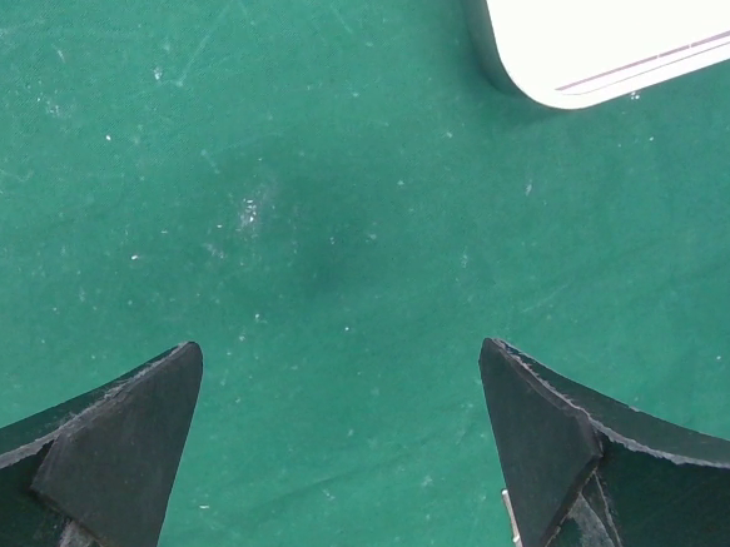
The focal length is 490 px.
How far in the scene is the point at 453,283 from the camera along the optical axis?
0.762 feet

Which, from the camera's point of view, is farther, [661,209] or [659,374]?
[659,374]

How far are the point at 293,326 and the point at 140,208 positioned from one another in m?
0.09

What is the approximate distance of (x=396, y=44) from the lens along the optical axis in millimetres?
202

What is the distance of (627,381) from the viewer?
25.5cm

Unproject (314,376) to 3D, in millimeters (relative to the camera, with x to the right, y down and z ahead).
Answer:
(-24, 50, 237)

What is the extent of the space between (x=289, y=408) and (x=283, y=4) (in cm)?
18.1

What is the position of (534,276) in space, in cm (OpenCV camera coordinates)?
(8.2, 0.1, 23.5)

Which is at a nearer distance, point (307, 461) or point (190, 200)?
point (190, 200)

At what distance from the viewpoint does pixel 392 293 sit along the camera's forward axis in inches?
9.07

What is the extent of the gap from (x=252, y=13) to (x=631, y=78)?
0.15 m

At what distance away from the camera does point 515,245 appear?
230 millimetres

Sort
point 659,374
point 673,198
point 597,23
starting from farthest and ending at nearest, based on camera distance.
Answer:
point 659,374, point 673,198, point 597,23

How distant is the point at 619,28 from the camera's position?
20.8 cm

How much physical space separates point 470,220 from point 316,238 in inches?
2.80

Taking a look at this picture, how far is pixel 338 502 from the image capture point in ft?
0.84

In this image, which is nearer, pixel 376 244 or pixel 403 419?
pixel 376 244

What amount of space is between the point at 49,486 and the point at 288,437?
17.5 centimetres

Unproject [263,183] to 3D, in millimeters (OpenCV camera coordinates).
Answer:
(-44, -39, 212)

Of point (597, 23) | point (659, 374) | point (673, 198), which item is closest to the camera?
point (597, 23)

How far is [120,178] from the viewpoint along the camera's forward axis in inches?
8.10

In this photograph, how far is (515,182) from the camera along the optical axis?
0.730 ft

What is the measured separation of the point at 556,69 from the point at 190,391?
0.636 ft
